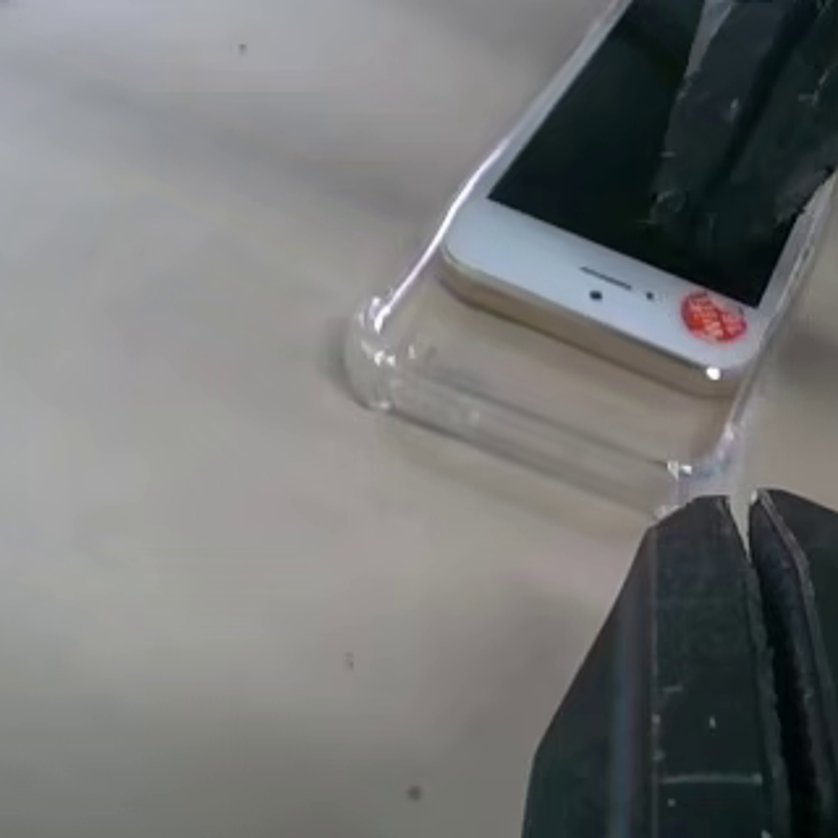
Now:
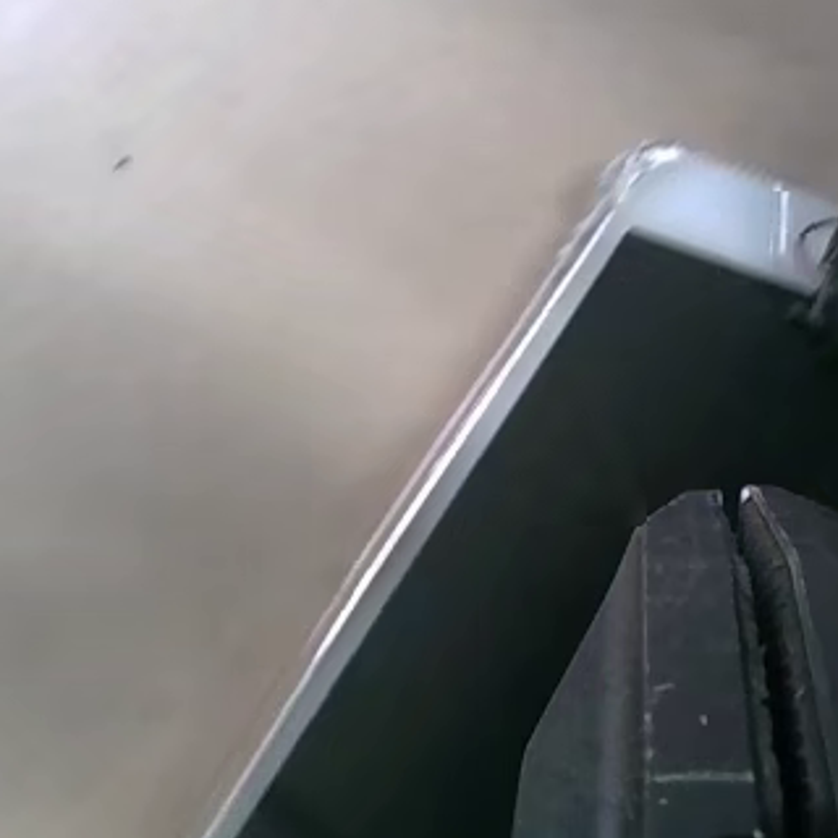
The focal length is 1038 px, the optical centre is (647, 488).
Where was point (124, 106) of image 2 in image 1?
[248, 27]
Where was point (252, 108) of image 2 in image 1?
[332, 34]
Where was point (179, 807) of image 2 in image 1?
[351, 355]
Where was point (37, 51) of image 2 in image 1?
out of view
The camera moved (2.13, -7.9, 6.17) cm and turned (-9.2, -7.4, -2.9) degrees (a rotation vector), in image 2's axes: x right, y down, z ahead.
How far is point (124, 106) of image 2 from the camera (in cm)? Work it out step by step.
Same point in image 1: (248, 27)
Lens distortion: small
Corrected for the turn = (248, 27) rotated by (9.2, 7.4, 2.9) degrees = (396, -183)
Shift in y = -183 − 106 = -289 px
Pixels from centre = -183 − 488 = -671 px
Depth = (focal length × move down − pixels from centre × move ahead) / shift = (1038 × (-7.9) − (-671) × 6.17) / (-289) = (-8200.2 − (-4140.07)) / (-289) = -4060.13 / (-289) = 14.0 cm
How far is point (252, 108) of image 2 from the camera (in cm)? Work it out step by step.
Same point in image 1: (332, 34)
Lens distortion: small
Corrected for the turn = (332, 34) rotated by (9.2, 7.4, 2.9) degrees = (481, -177)
Shift in y = -177 − 108 = -285 px
Pixels from centre = -177 − 488 = -665 px
Depth = (focal length × move down − pixels from centre × move ahead) / shift = (1038 × (-7.9) − (-665) × 6.17) / (-285) = (-8200.2 − (-4103.05)) / (-285) = -4097.15 / (-285) = 14.4 cm
